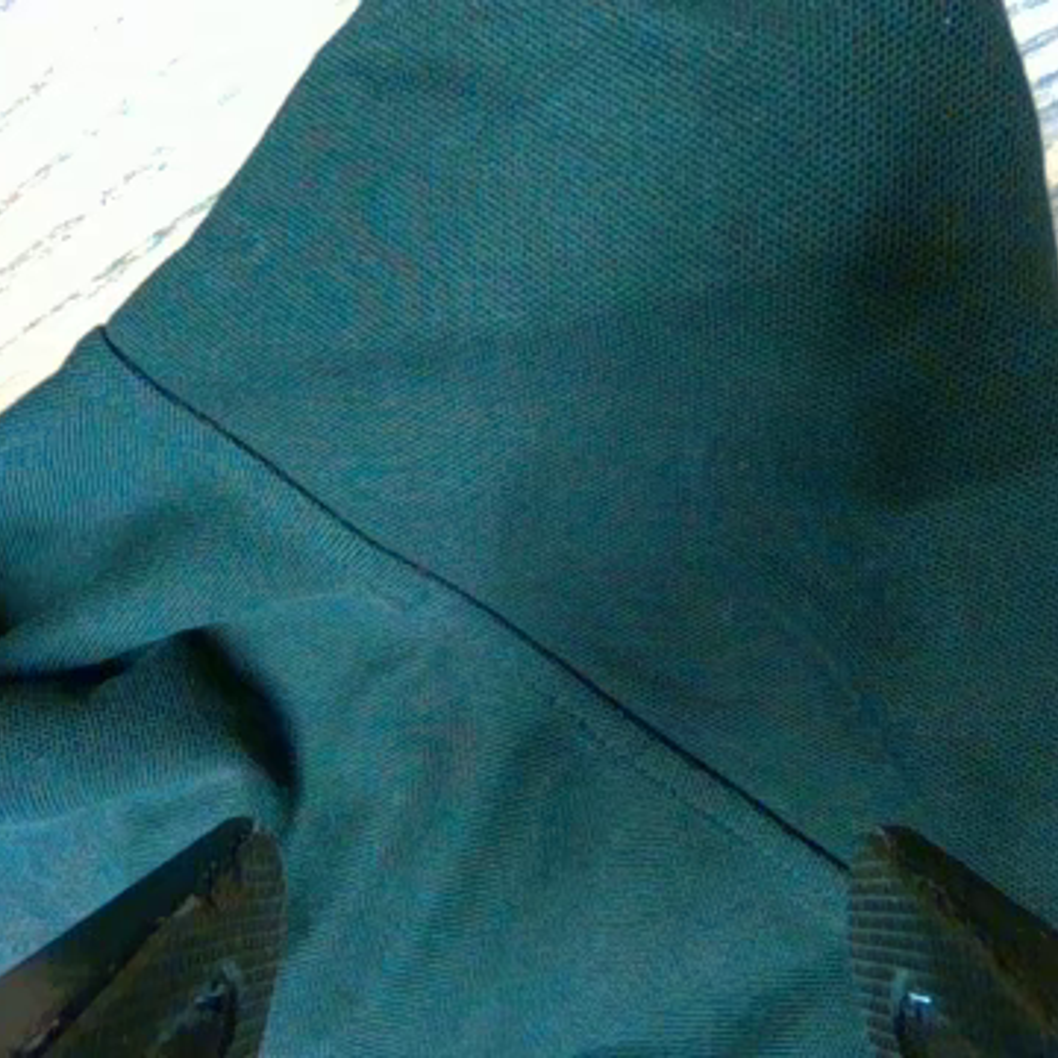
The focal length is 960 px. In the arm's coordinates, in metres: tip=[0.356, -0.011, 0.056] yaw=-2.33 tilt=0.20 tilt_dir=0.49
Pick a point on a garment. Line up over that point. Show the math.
Garment: at (533, 548)
Where the gripper would land: (637, 610)
Gap right in the picture ≈ -0.017 m
Gap up in the picture ≈ 0.009 m
Picture right, in the arm's axes = (cos(yaw), sin(yaw)) = (cos(-2.33), sin(-2.33)) = (-0.688, -0.725)
Picture up, in the arm's axes = (-sin(yaw), cos(yaw)) = (0.725, -0.688)
Move = gap right × picture right + gap up × picture up = -0.017 × (-0.688, -0.725) + 0.009 × (0.725, -0.688) = (0.018, 0.006) m
Goal = tip + move = (0.356, -0.011) + (0.018, 0.006) = (0.374, -0.005) m
Distance to move = √(0.018² + 0.006²) = 0.019 m
Lined up before moving (within 0.02 m)? 0.019 < 0.02, so yes
